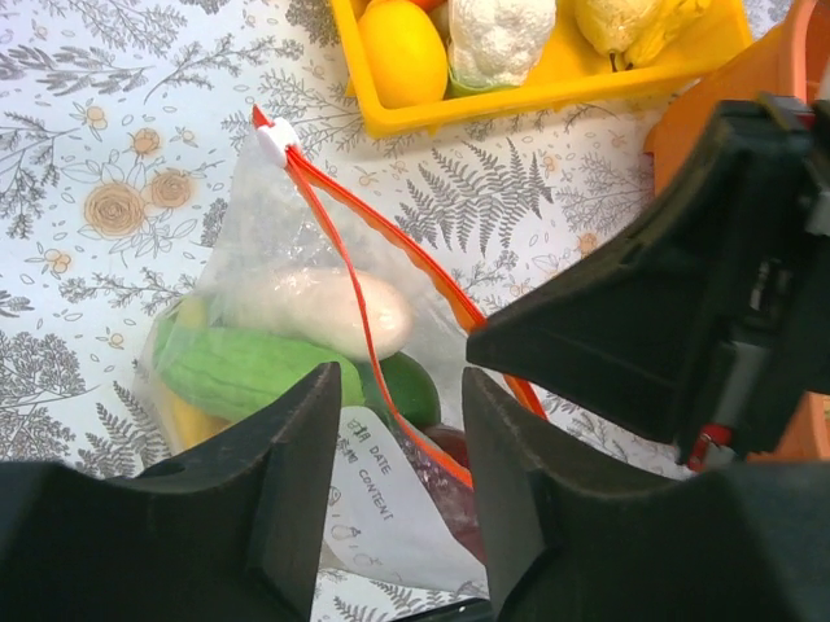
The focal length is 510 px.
- Given the white label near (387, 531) and the orange zip strip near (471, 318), which one is farther from the end-effector's fingertips?
= white label
- Suppose the round plastic fruit near (398, 35) doesn't move. Would the orange zip strip have to travel farther from the camera or closer to the camera to reach it?
= farther
- For the white label to reach the round plastic fruit near (398, 35), which vertical direction in the image does it need to move?
= up
